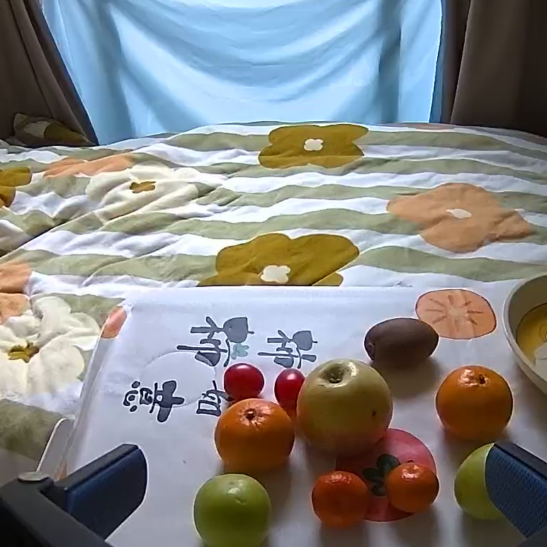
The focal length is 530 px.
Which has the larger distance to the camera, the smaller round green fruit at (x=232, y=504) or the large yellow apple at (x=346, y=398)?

Of the smaller round green fruit at (x=232, y=504) and the large yellow apple at (x=346, y=398), the one with the larger depth is the large yellow apple.

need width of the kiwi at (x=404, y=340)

The kiwi at (x=404, y=340) has a width of 1.8 in.

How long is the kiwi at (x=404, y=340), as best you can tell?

The actual length of the kiwi at (x=404, y=340) is close to 2.6 in.

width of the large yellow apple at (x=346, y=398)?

The physical width of the large yellow apple at (x=346, y=398) comes out to 2.8 in.

